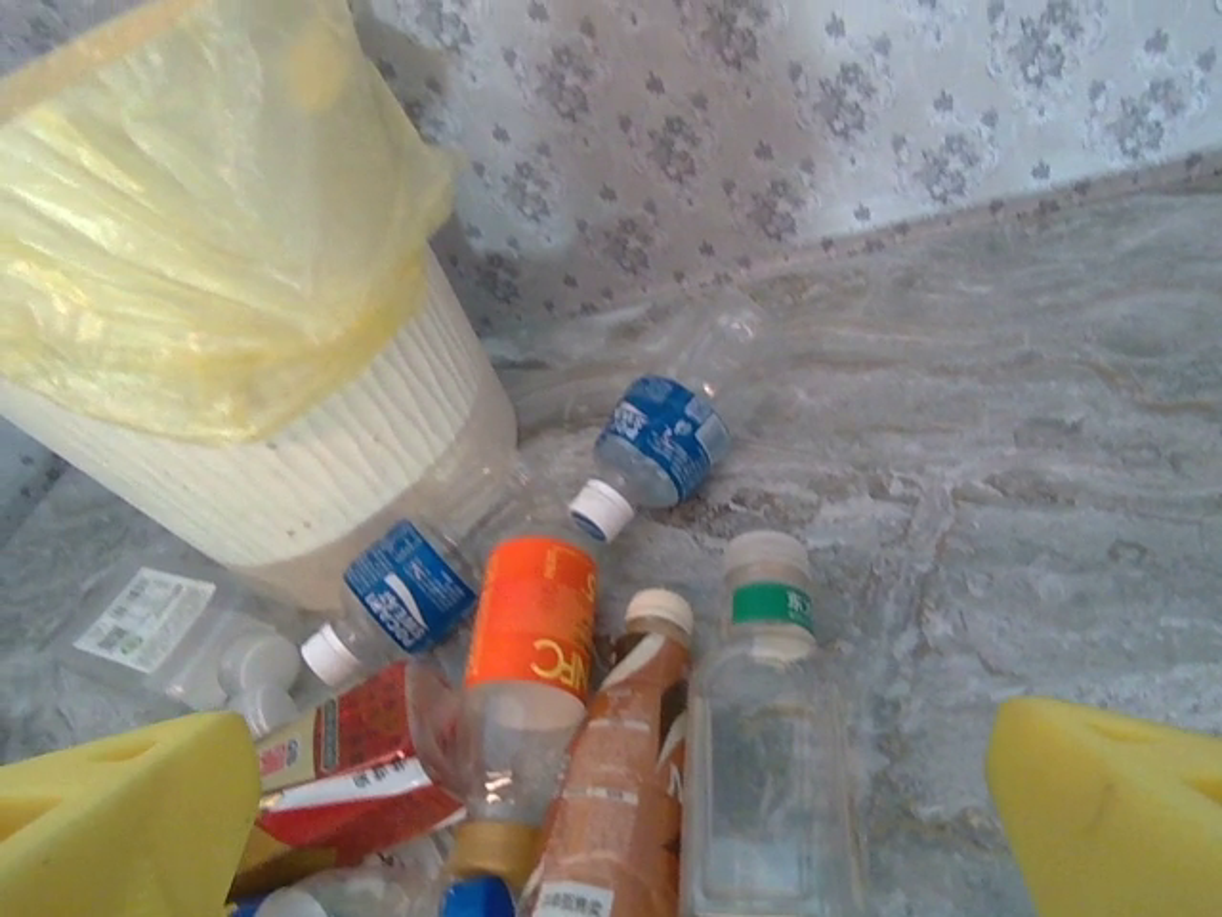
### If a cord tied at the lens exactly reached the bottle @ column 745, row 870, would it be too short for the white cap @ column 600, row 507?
yes

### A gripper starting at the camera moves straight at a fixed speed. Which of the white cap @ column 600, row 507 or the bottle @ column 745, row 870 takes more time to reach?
the white cap

